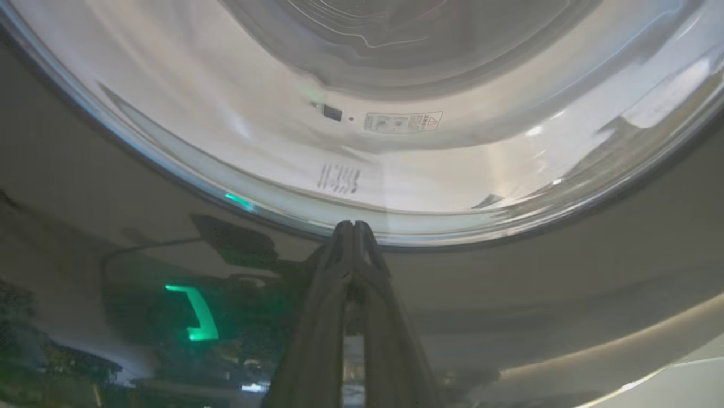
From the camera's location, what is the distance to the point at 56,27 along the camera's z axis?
0.749 feet

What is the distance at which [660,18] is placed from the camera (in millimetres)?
192

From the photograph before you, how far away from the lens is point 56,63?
0.844 feet
